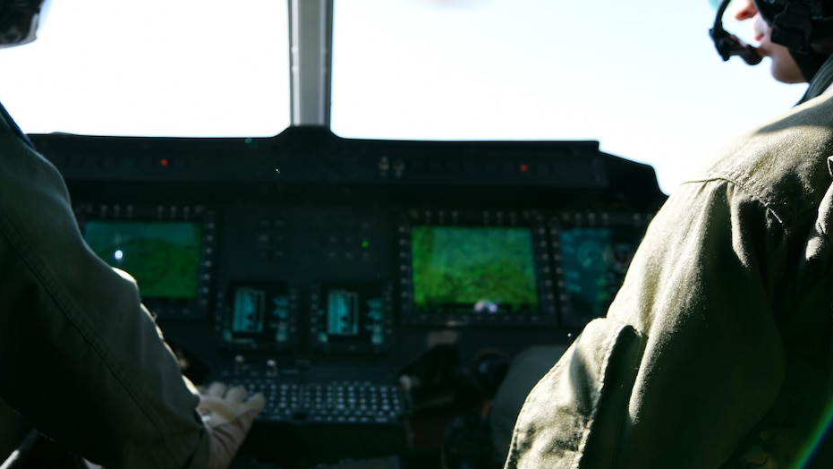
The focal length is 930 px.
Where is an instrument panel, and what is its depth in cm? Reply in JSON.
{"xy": [361, 272], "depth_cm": 177.1}
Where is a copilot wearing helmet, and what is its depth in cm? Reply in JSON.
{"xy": [758, 209], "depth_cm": 70.3}
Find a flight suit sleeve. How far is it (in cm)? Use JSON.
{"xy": [35, 288], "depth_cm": 84.6}
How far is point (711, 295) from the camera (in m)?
0.70
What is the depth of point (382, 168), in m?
1.78
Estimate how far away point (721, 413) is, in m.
0.71
